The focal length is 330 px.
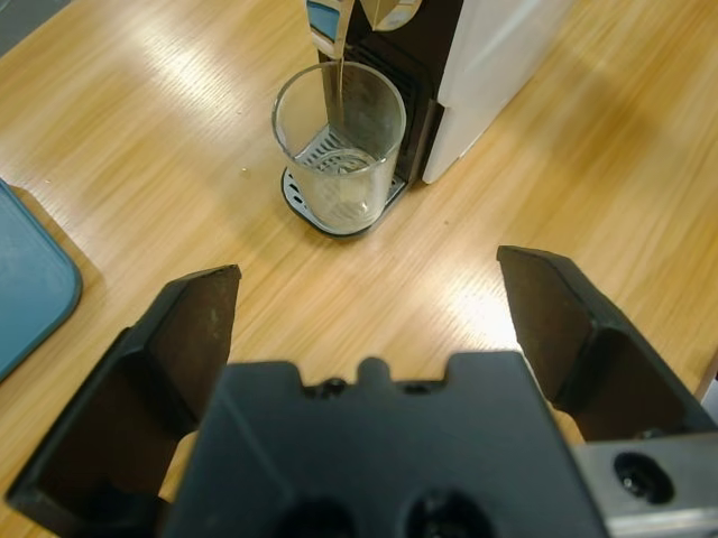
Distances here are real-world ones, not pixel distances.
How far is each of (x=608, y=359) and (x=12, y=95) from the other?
0.493m

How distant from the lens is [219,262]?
0.272 metres

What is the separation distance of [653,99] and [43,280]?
1.884 feet

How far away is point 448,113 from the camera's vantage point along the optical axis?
200 millimetres

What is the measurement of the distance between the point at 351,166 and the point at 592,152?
0.226 metres

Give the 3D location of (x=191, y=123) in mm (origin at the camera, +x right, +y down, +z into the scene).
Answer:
(-157, -150, 298)

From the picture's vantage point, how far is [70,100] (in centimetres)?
29.9

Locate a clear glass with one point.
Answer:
[340,147]

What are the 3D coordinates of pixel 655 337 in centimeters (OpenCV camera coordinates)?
(23.5, 3.8, 26.8)

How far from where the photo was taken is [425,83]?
174 millimetres

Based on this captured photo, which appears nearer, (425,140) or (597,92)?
(425,140)

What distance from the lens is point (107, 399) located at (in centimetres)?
6.5

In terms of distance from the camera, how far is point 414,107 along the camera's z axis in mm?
193

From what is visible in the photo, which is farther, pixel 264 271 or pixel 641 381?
pixel 264 271

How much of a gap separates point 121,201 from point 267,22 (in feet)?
0.731

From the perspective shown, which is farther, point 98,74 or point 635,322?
point 98,74

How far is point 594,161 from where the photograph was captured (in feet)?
0.992

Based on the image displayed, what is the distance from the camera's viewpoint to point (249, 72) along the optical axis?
0.312 metres
